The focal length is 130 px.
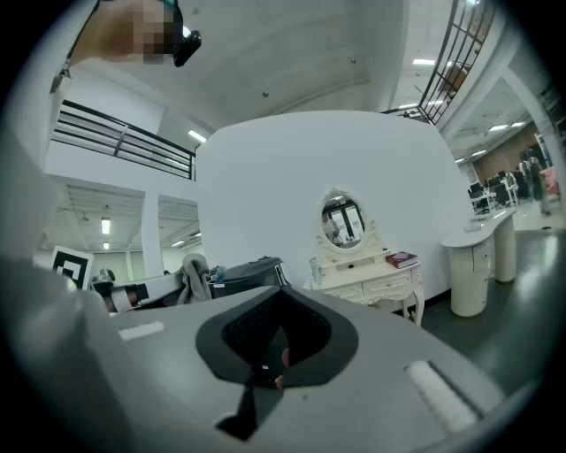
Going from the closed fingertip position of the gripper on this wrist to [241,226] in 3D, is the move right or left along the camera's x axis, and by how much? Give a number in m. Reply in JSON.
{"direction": "left", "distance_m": 0.570}

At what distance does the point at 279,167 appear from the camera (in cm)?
170.1

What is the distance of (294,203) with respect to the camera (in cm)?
158.1

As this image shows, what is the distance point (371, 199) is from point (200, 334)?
1598 millimetres

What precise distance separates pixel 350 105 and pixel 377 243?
529.2cm

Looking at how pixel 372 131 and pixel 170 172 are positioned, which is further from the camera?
pixel 170 172

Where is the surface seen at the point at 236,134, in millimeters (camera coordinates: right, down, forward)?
(-839, -1598, 2120)

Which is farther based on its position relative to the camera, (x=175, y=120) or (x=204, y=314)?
(x=175, y=120)

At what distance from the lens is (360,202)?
1307 mm

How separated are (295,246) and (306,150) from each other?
1.207 meters

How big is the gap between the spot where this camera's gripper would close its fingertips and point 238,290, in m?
0.956

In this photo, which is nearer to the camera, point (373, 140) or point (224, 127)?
point (373, 140)

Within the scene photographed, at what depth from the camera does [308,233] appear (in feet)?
4.887

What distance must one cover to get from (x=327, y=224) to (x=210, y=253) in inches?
75.76

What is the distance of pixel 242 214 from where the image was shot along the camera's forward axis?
1.860m

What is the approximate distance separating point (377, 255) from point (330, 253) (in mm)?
478

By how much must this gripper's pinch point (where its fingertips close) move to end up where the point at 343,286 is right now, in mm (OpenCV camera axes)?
(491, 453, 846)

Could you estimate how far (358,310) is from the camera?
65 mm

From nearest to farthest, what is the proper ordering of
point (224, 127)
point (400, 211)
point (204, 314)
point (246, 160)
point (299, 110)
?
point (204, 314) < point (400, 211) < point (246, 160) < point (224, 127) < point (299, 110)

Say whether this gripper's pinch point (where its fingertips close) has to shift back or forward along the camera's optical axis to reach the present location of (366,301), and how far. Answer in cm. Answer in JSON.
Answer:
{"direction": "forward", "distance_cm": 75.8}

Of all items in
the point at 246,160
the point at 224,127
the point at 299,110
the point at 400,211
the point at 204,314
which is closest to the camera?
the point at 204,314

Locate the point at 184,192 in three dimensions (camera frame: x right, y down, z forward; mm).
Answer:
(-1842, -566, 2157)

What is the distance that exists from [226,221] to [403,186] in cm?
236.9

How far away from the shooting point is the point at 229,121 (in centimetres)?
362.5

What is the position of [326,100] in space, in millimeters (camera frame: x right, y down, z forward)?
(1589, -4402, 3700)

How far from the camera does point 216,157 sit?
2259 mm

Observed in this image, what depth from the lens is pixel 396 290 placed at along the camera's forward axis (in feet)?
2.596
